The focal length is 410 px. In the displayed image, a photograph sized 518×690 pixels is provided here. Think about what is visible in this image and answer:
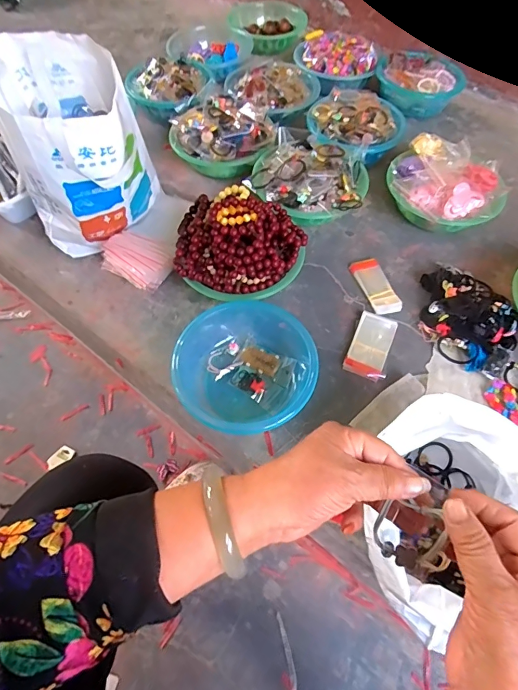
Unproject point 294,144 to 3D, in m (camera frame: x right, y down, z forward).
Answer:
(0.078, -0.441, 0.907)

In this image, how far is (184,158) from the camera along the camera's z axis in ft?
3.09

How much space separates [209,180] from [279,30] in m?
0.69

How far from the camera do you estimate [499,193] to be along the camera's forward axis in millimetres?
840

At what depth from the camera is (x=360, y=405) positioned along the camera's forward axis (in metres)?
0.70

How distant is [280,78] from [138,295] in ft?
2.27

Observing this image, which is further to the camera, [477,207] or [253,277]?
[477,207]

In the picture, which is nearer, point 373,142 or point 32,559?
point 32,559

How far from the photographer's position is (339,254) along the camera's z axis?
2.804 ft

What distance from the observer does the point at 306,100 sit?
3.385ft

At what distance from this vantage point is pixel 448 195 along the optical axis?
0.81m

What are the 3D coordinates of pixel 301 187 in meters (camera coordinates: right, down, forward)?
(0.085, -0.317, 0.831)

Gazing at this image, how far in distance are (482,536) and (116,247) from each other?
75.8 centimetres

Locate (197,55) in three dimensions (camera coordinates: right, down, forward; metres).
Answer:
(-0.172, -0.817, 1.161)

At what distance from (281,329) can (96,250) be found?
0.42 metres

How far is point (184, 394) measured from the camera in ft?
2.18

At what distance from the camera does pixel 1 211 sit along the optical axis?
84.2cm

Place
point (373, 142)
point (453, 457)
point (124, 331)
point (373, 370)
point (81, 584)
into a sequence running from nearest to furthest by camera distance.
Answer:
1. point (81, 584)
2. point (453, 457)
3. point (373, 370)
4. point (124, 331)
5. point (373, 142)

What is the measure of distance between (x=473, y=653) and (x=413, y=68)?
1256 mm

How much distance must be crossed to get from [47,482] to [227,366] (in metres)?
0.40

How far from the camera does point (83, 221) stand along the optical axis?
2.471 ft

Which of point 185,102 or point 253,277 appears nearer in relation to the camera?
point 253,277

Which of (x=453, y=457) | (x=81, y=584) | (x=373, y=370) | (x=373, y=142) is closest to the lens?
(x=81, y=584)
